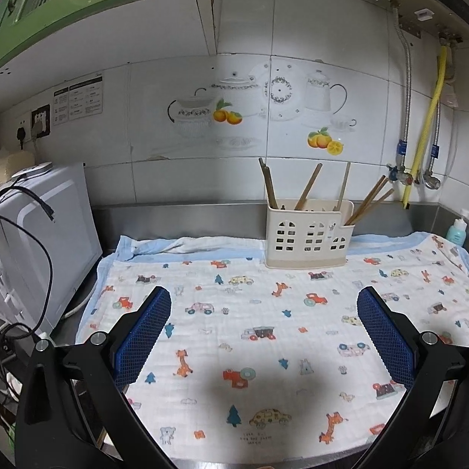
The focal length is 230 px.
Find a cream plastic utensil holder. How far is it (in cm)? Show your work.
Location: (312, 236)
Endpoints: (309, 199), (309, 268)
Apparent size = 268 - 199 = 69 px
Real size ≈ 15.6 cm
Depth = focal length × real size / apparent size = 230 × 15.6 / 69 = 52.0 cm
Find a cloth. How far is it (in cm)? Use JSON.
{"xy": [264, 365], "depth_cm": 29.1}
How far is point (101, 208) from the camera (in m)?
0.492
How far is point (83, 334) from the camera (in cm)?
25.8
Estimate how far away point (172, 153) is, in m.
0.498
